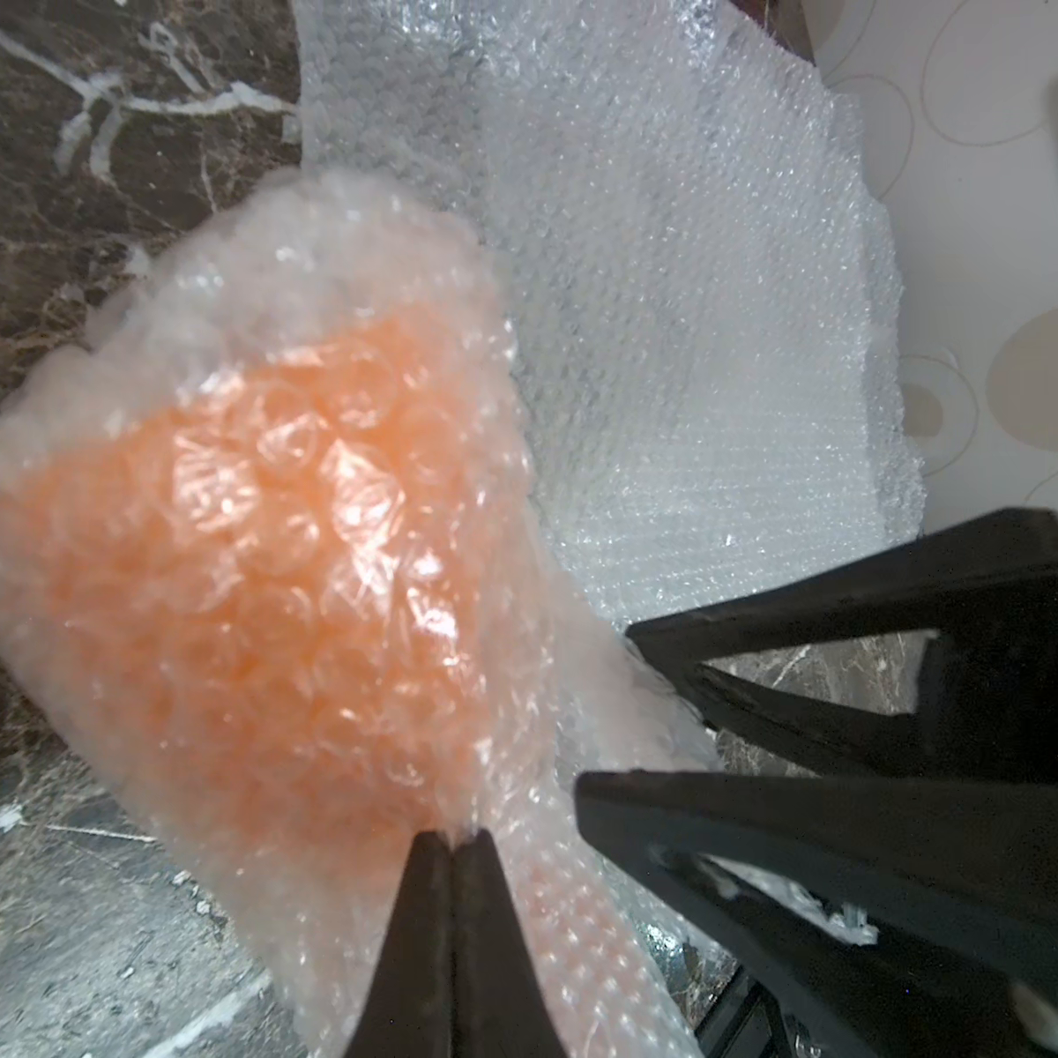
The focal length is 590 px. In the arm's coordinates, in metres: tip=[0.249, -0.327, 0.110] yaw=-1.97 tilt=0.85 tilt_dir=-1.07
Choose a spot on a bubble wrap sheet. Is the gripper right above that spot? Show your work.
Bubble wrap sheet: pixel (641, 152)
Spot straight below the gripper: (259, 758)
Error right in the image ≈ 0.172 m
Error up in the image ≈ 0.253 m
Image right, in the arm's axes = (cos(yaw), sin(yaw)) = (cos(-1.97), sin(-1.97)) = (-0.389, -0.921)
Image up, in the arm's axes = (-sin(yaw), cos(yaw)) = (0.921, -0.389)
Move = error right × image right + error up × image up = 0.172 × (-0.389, -0.921) + 0.253 × (0.921, -0.389) = (0.166, -0.257) m
New position = tip + move = (0.249, -0.327) + (0.166, -0.257) = (0.415, -0.584) m
Distance to move = √(0.166² + (-0.257)²) = 0.306 m
Lined up (within 0.02 m)? 0.306 ≥ 0.02, so no
